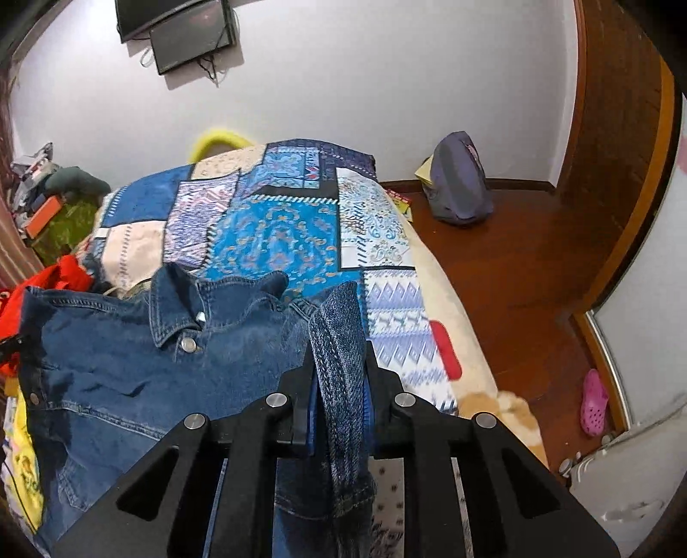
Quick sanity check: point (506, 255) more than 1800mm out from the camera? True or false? False.
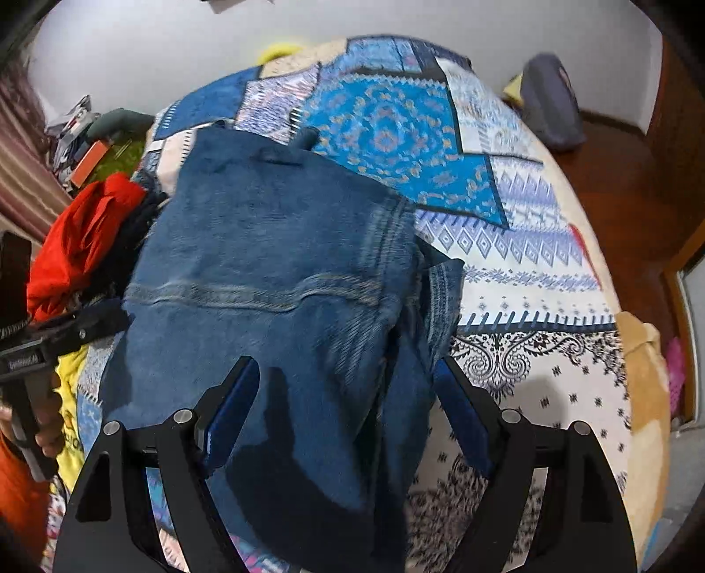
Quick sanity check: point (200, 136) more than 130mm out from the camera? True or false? True.
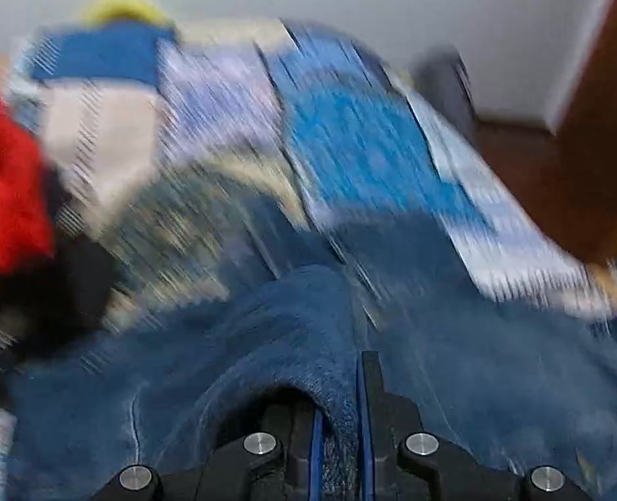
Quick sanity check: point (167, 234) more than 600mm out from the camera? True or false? False.
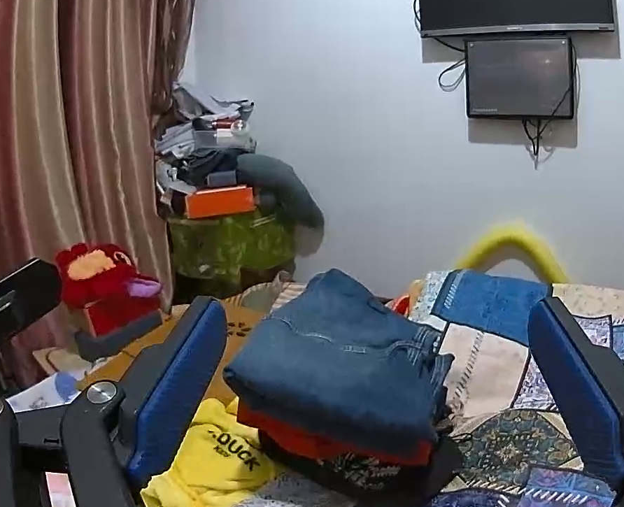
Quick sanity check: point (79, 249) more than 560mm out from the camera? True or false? True.
